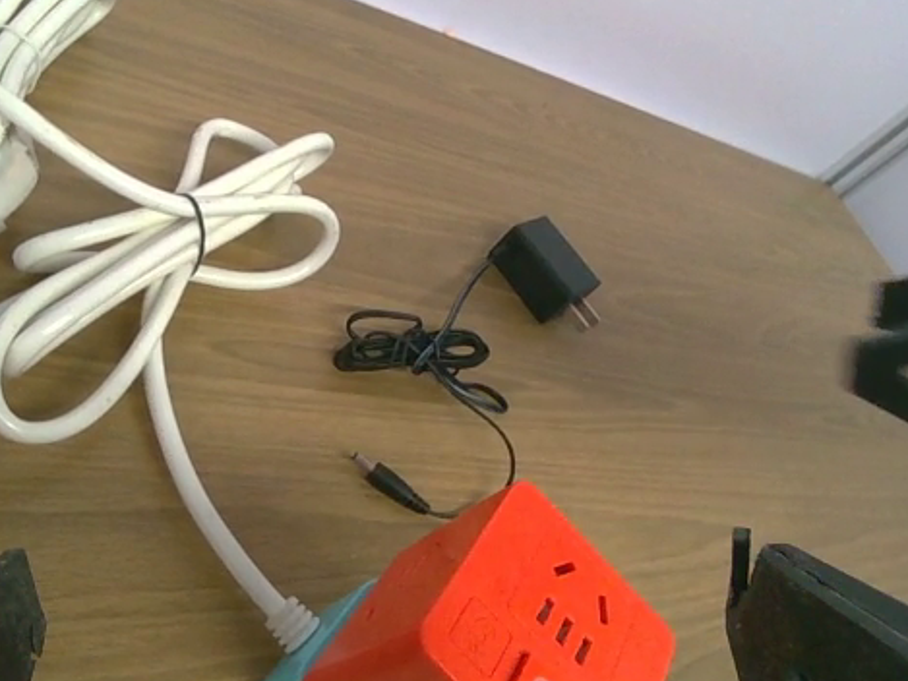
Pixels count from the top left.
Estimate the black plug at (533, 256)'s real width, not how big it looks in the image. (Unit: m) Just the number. 0.039
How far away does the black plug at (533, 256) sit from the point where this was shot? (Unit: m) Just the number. 0.390
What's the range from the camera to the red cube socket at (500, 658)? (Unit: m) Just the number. 0.163
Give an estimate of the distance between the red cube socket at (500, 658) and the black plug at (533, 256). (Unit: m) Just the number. 0.257
